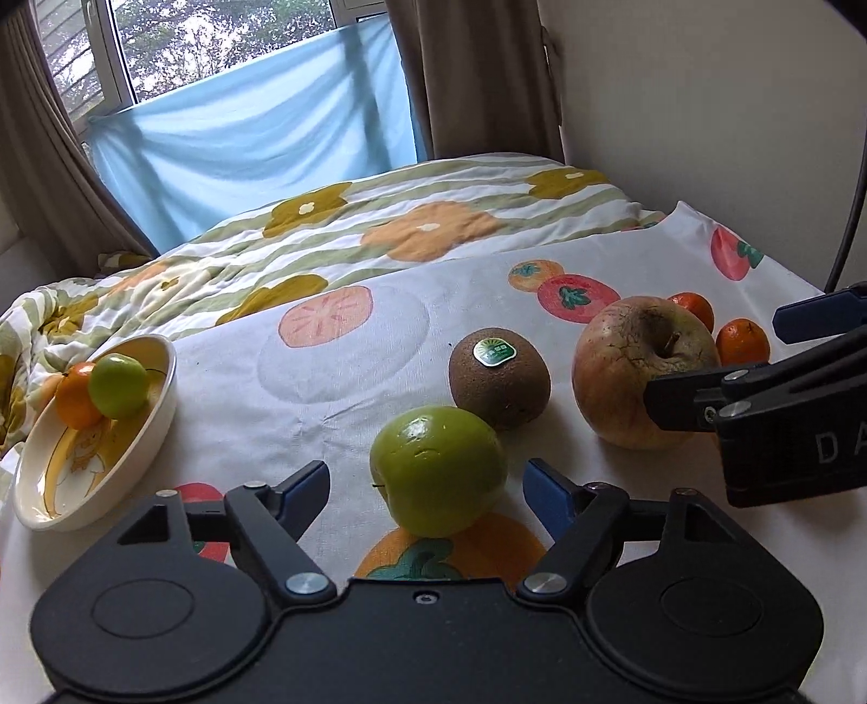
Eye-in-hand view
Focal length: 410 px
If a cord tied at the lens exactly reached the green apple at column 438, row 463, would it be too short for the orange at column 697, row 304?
Yes.
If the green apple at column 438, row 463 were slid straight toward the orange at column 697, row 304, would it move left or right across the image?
Right.
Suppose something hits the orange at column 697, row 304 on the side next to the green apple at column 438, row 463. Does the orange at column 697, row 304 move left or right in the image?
Right.
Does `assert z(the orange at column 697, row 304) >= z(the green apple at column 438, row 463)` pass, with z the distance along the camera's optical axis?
Yes.
